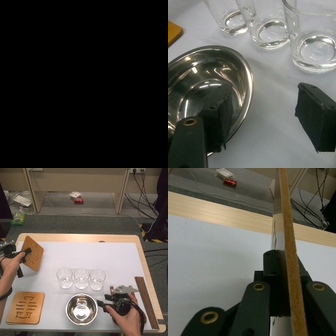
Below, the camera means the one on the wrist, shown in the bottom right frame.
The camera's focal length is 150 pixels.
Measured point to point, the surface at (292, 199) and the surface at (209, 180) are 115.2 centimeters apart.
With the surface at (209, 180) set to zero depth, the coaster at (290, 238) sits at -163.9 centimeters.
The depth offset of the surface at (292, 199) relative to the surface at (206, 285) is 197.7 centimeters.
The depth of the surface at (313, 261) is 30.5 centimeters.
